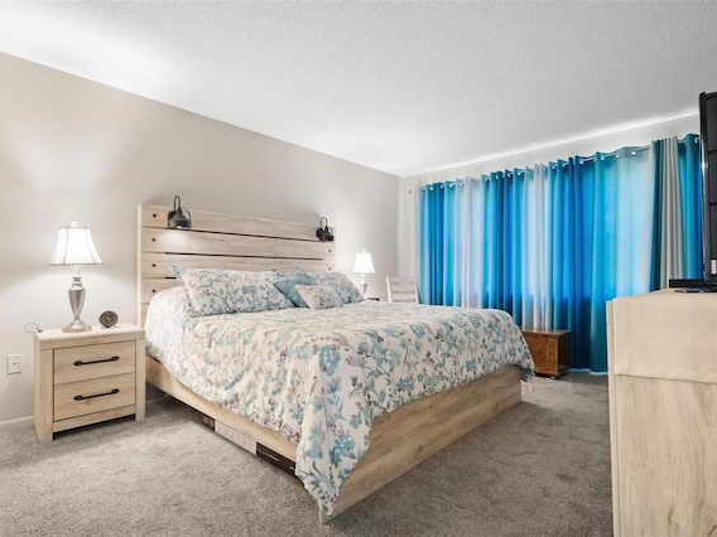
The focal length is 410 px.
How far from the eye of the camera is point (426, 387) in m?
2.12

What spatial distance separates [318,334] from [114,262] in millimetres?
2065

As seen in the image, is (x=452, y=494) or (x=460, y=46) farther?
(x=460, y=46)

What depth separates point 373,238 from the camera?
5.38m

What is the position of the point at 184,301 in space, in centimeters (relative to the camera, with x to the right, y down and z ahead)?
(-119, 23, 278)

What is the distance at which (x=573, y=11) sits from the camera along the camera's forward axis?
7.23 ft

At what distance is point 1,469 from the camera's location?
2.01 meters

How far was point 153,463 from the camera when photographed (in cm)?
209

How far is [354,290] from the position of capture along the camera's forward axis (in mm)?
3785

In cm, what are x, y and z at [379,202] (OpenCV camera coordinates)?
(28, -90, 550)

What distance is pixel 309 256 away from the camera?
14.4 feet

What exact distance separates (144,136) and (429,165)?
335cm

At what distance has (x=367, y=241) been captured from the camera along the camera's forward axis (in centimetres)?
531

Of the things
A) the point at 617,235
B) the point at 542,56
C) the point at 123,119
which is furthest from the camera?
the point at 617,235

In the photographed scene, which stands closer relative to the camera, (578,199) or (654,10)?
(654,10)

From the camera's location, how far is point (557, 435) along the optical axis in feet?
8.13

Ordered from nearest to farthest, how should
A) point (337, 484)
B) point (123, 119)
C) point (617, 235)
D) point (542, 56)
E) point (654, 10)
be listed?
point (337, 484) → point (654, 10) → point (542, 56) → point (123, 119) → point (617, 235)

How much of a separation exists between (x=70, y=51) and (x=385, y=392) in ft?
9.39

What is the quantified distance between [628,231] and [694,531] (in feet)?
12.7

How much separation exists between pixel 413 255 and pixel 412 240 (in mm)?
216

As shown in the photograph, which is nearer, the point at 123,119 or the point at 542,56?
the point at 542,56

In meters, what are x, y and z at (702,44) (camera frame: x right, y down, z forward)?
(2.12, -1.38, 2.53)

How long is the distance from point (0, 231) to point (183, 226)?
110 centimetres
